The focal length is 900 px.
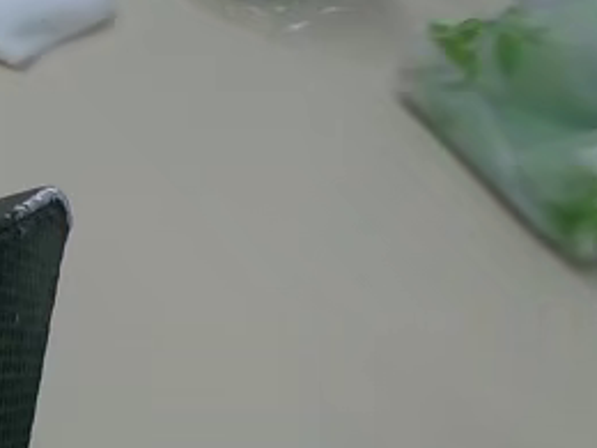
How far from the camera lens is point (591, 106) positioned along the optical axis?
470 mm

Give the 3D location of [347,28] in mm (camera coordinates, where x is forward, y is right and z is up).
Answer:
(537, 30, 118)

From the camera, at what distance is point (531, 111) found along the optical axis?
0.473 metres

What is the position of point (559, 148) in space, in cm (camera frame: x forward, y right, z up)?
(46.4, 13.5, 3.9)

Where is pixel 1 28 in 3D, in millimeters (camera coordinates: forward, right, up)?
(383, -130, 85)

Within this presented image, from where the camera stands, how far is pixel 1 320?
83 millimetres

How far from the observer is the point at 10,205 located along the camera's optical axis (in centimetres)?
9.0

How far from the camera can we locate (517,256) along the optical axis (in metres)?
0.456

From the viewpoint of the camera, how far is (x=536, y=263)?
0.458 meters

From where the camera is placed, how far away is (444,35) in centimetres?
48.0

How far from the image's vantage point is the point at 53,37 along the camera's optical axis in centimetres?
40.5

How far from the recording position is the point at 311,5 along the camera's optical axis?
0.525m
